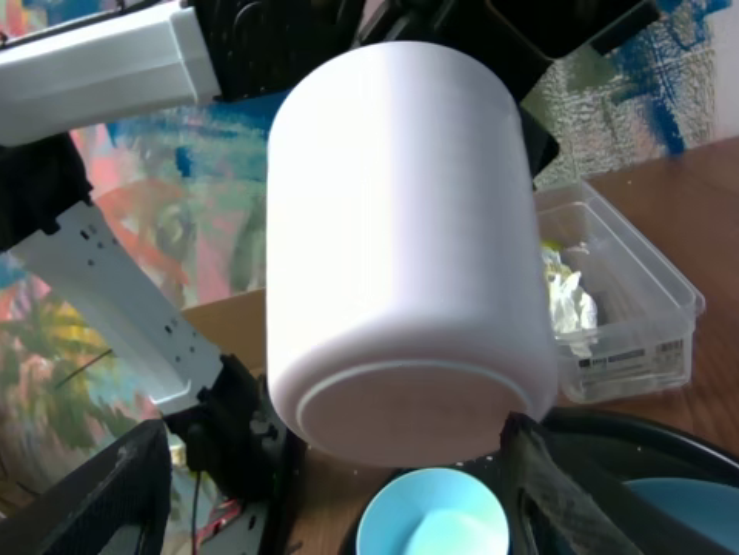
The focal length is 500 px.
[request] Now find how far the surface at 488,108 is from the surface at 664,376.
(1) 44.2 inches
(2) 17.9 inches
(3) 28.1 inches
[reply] 2
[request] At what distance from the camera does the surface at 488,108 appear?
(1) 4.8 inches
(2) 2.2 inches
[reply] 1
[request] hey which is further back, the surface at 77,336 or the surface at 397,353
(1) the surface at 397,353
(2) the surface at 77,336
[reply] 2
